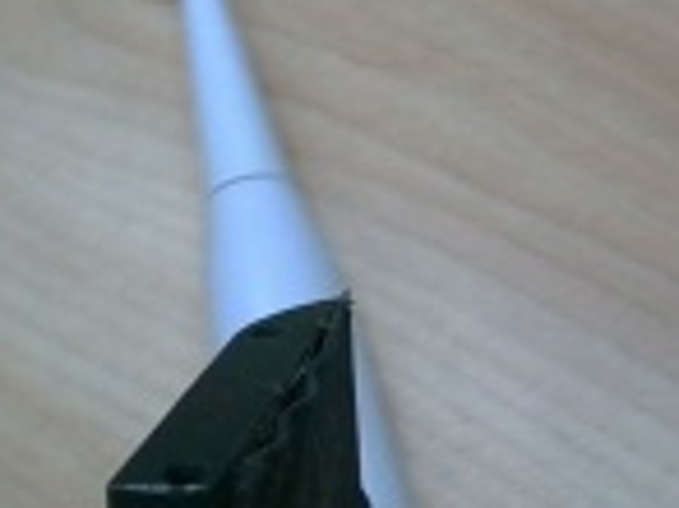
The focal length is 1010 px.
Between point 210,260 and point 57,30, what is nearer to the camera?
point 210,260

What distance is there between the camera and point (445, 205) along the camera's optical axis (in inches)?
7.42

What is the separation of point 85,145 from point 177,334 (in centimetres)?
4.6

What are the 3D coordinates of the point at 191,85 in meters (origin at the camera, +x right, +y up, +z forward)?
(-0.026, 0.031, 0.200)

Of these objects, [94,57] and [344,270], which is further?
[94,57]

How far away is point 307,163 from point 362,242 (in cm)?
2.0

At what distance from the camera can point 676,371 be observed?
0.545 ft

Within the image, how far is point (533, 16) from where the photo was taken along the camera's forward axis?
0.669 ft

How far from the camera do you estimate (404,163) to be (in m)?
0.194

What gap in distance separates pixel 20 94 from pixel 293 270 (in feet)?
0.257

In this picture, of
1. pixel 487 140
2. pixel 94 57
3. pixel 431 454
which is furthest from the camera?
pixel 94 57

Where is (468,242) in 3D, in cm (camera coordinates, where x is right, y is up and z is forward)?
(2.4, 0.2, 18.4)

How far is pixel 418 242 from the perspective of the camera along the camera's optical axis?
18.6cm

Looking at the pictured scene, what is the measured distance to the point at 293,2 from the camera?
0.707ft

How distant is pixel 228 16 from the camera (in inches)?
8.19

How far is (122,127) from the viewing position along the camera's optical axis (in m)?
0.209

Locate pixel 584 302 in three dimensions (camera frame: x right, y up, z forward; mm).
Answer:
(44, -9, 175)

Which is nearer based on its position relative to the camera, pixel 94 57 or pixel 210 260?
pixel 210 260

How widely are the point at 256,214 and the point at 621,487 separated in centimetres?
7.6

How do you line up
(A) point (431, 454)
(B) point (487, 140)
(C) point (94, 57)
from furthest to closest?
(C) point (94, 57), (B) point (487, 140), (A) point (431, 454)

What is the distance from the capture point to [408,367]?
0.577 feet

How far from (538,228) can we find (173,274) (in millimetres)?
67

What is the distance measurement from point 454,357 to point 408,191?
35mm
